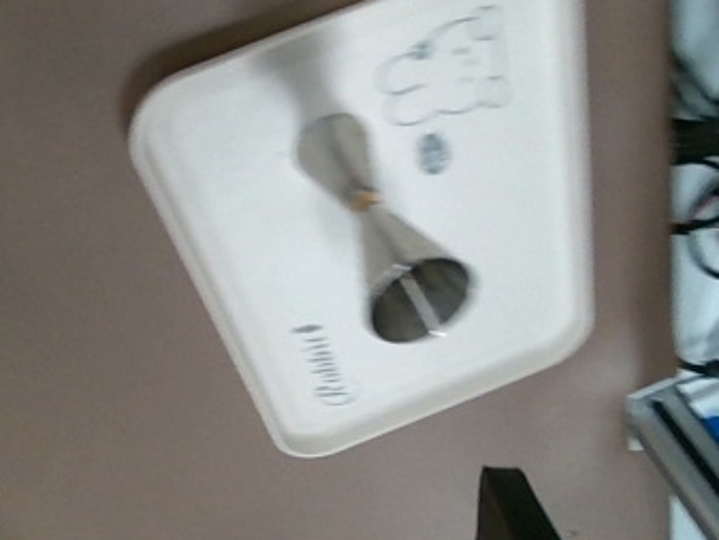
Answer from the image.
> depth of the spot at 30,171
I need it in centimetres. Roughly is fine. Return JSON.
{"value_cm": 37}
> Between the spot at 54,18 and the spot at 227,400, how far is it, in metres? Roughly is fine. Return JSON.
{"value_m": 0.27}
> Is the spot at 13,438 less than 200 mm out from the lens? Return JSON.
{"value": false}
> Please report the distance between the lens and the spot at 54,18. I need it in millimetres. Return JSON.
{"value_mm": 328}
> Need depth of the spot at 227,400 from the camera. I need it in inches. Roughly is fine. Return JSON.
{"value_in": 20}
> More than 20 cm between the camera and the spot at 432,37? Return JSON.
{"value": true}
